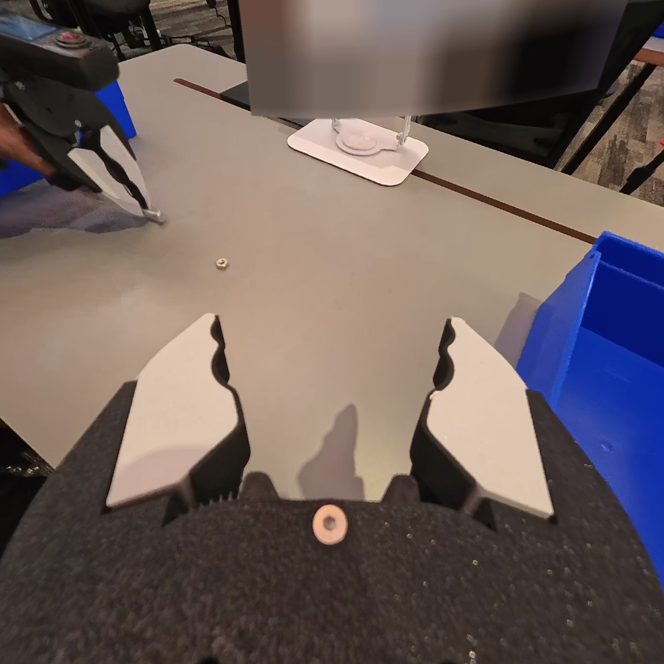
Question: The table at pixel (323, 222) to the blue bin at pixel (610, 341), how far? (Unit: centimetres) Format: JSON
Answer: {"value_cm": 38.2}

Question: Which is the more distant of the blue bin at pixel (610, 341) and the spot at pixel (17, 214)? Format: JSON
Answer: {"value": "spot at pixel (17, 214)"}

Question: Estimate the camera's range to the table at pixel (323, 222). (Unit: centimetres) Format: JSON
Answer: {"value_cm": 40.2}

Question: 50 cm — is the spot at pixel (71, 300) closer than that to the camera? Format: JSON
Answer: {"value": true}

